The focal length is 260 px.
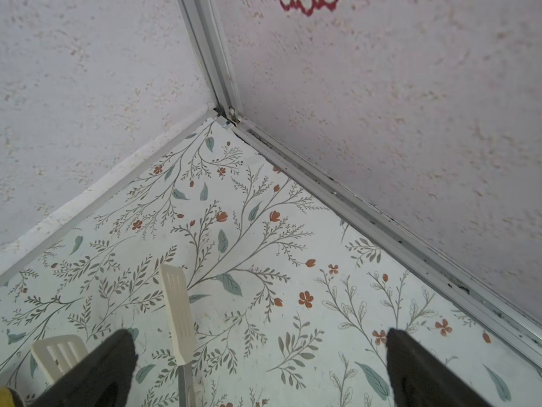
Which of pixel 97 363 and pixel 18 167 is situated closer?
pixel 97 363

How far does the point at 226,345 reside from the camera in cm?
28.7

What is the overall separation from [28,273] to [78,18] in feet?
1.085

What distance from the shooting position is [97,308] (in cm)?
32.6

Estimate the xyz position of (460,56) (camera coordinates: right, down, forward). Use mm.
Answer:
(141, -103, 197)

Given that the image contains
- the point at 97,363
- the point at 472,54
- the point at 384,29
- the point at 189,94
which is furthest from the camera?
the point at 189,94

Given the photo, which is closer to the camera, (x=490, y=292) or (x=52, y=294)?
(x=490, y=292)

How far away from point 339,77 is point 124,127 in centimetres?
33.8

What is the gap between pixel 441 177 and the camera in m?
0.276

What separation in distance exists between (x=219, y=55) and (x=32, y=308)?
0.435 metres

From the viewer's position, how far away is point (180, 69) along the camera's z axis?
1.399ft

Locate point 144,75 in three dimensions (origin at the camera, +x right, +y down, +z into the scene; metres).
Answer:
(-0.196, -0.184, 0.390)

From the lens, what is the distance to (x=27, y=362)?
30.5 cm

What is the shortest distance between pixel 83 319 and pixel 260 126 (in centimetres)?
38.5

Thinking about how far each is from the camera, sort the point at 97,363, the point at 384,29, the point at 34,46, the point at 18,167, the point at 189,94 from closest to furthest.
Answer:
the point at 97,363
the point at 384,29
the point at 34,46
the point at 18,167
the point at 189,94

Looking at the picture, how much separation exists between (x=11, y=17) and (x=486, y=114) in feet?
1.534

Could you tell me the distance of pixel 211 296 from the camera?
12.40 inches

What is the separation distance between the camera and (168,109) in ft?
1.469

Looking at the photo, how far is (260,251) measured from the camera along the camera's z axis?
334mm

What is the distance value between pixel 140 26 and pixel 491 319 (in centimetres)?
53.4

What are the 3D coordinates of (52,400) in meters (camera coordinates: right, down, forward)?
(-0.053, 0.044, 0.062)

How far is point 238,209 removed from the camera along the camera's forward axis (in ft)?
1.207

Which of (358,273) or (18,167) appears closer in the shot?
(358,273)
